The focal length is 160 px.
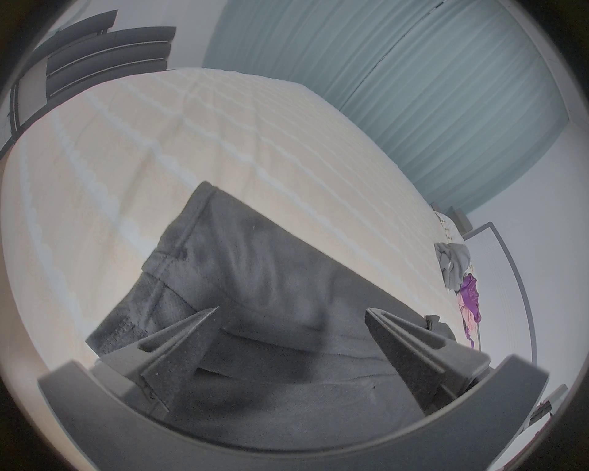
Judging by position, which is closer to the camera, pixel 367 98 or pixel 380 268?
pixel 380 268

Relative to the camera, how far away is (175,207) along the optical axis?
119 mm

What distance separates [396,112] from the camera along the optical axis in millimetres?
952

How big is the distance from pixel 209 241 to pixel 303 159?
22.5cm

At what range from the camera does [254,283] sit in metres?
0.113

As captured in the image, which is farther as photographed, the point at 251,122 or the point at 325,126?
the point at 325,126

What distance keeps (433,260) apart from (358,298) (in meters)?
0.487

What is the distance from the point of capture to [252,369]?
0.086 m

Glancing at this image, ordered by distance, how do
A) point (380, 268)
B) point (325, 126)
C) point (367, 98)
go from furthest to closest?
point (367, 98) > point (325, 126) > point (380, 268)

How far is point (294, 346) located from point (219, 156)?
0.211 meters

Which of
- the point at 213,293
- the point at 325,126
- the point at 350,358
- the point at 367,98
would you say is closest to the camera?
the point at 213,293

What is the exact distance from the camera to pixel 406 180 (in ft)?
2.946

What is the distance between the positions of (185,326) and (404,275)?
341 mm

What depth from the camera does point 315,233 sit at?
194 mm

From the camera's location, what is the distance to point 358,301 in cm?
17.0

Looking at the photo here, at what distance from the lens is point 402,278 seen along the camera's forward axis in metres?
0.260

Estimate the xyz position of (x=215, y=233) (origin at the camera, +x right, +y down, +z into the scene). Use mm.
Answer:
(-57, -2, 110)

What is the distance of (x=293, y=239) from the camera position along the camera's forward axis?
162 millimetres

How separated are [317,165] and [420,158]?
1490 mm

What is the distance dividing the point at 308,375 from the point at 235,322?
0.075m

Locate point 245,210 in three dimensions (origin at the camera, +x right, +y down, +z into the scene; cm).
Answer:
(-4.4, -2.3, 14.1)

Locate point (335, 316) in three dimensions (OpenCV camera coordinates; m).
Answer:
(0.041, 0.079, 0.143)
